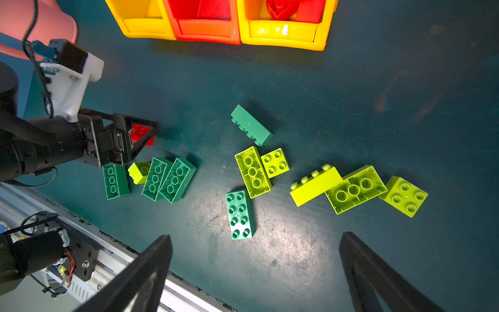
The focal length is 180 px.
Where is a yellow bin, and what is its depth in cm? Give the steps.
Pixel: (262, 30)
Edges: (239, 25), (330, 25)
Size in pixels = 330 − 239 = 91 px
Actual size ≈ 11.8 cm
Depth = focal length × actual size / size in pixels = 180 × 11.8 / 91 = 23.3 cm
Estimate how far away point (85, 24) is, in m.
0.407
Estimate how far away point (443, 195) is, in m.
0.211
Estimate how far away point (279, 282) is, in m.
0.258
